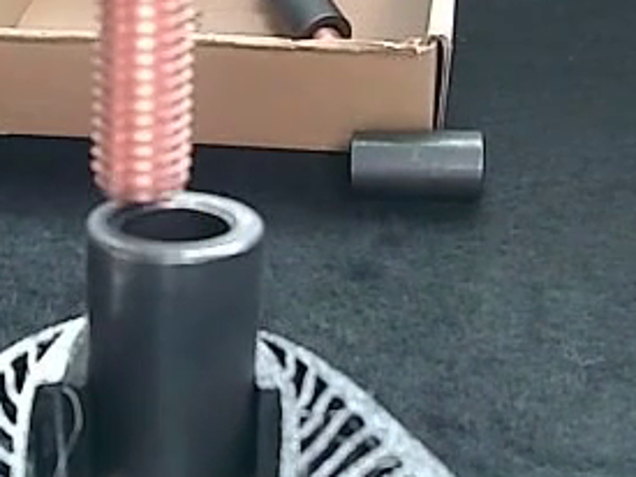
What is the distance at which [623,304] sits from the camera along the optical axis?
258mm

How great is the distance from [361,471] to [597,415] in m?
0.14

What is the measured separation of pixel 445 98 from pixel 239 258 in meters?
0.19

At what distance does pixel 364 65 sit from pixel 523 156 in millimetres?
54

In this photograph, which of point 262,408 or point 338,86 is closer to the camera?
point 262,408

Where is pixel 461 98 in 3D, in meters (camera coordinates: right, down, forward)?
(0.043, -0.042, 0.315)

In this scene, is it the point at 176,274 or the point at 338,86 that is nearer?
the point at 176,274

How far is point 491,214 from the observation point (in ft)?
0.92

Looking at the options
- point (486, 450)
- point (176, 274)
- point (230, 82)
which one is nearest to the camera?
point (176, 274)

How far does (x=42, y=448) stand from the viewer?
114mm

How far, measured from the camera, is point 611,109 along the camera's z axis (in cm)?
30.7

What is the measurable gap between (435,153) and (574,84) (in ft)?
0.21

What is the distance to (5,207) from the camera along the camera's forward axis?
0.958 ft

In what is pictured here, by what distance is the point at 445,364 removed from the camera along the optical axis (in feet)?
0.81

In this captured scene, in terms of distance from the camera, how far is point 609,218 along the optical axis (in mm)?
277

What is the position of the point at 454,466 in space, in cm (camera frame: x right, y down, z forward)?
(2.9, 4.9, 22.9)

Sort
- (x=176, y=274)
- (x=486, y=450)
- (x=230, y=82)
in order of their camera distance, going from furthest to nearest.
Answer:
(x=230, y=82) → (x=486, y=450) → (x=176, y=274)

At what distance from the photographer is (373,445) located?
113 mm

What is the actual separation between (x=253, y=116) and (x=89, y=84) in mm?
47

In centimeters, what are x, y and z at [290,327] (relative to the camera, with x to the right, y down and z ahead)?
(-0.7, 2.2, 25.7)

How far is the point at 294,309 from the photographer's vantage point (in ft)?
0.86

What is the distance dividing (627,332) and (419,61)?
0.08m

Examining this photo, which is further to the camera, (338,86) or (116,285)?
(338,86)
